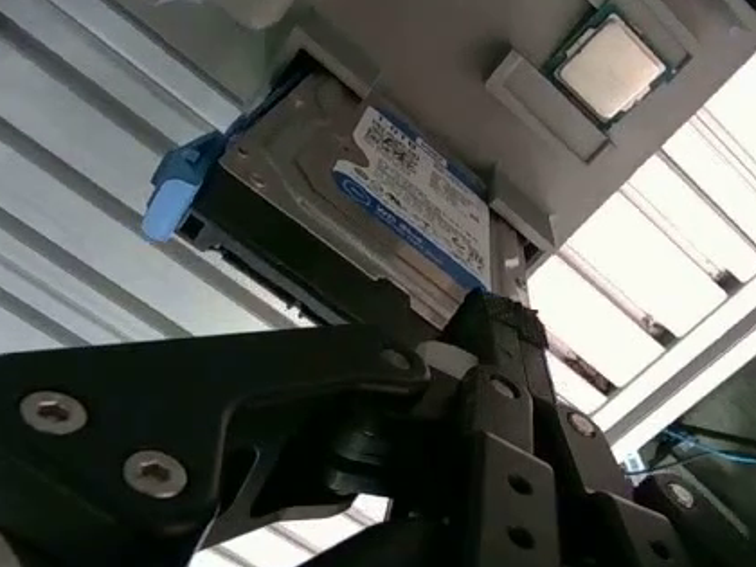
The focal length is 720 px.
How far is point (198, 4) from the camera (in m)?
0.276
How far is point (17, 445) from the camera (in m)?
0.068
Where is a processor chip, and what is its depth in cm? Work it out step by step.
Position in the image: (612, 62)
Edge pixels: (573, 34), (638, 99)
Span in the image = √((638 − 573)² + (99 − 34)²) = 92 px
True span ≈ 3.5 cm
Distance from the camera = focal length × true span ÷ span in the image = 720 × 3.5 ÷ 92 = 27.4 cm
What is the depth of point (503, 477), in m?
0.095
